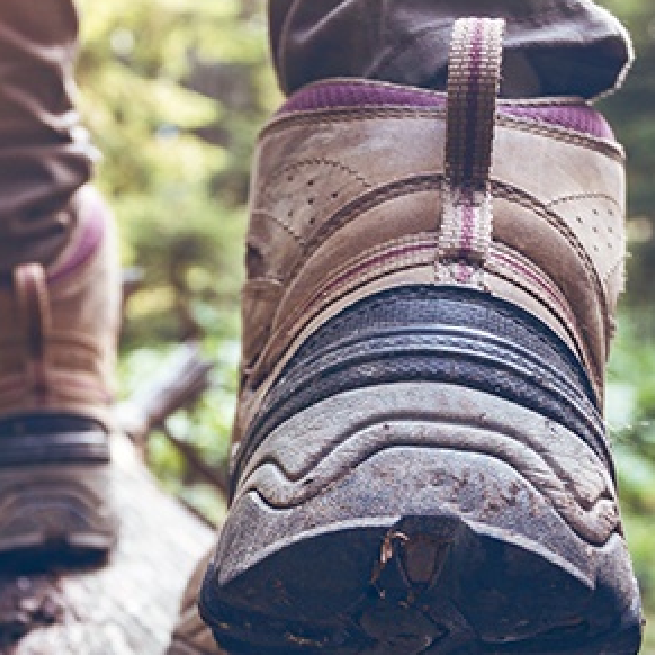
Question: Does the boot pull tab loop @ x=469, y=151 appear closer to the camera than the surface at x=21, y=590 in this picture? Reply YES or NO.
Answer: YES.

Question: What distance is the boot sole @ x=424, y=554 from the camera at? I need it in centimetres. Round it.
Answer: Around 32 centimetres.

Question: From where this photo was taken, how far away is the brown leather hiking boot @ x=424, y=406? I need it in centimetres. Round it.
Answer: That's 33 centimetres.

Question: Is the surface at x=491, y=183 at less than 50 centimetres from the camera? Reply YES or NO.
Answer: YES.

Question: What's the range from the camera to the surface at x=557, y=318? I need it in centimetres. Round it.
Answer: Maybe 35 centimetres.

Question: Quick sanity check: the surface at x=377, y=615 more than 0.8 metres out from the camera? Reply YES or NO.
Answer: NO.

